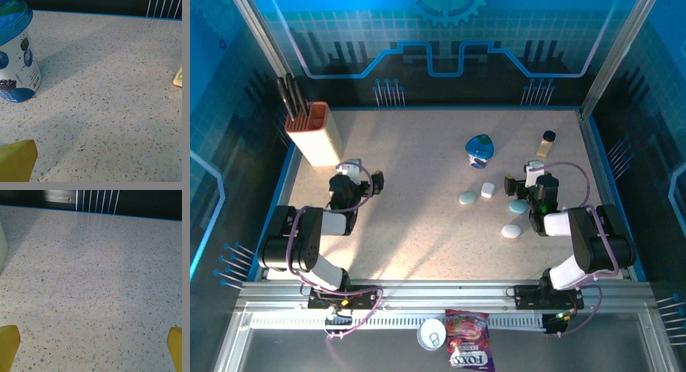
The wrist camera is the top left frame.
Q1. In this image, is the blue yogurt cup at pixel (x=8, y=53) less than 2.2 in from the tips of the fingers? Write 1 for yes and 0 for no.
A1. 0

